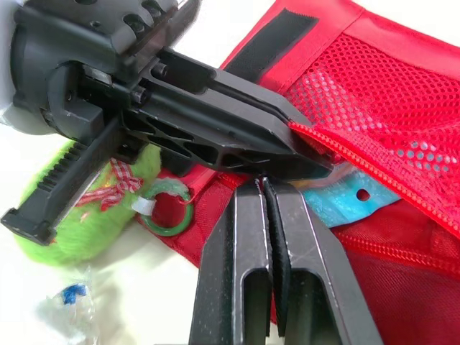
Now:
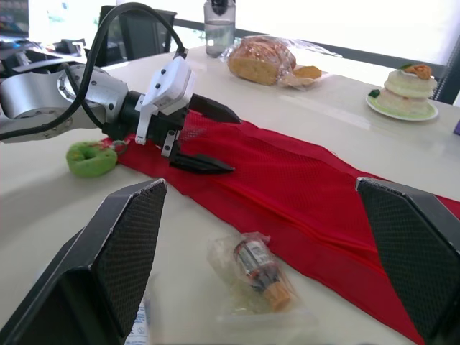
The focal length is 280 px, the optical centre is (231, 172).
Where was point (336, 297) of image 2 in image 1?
out of view
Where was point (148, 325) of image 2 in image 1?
out of view
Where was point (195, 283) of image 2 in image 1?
out of view
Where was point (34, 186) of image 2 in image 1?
out of view
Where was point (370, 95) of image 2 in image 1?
out of view
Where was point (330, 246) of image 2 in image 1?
out of view
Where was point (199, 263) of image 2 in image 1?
out of view
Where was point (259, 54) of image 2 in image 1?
out of view
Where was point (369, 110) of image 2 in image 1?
out of view
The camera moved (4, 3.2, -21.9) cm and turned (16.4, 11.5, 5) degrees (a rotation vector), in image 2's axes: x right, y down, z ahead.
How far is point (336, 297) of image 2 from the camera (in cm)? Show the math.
In image 1: out of view, so can't triangulate
Estimated depth ~ 23.1 cm
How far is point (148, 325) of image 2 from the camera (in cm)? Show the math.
In image 1: out of view, so can't triangulate
Estimated depth ~ 20.8 cm
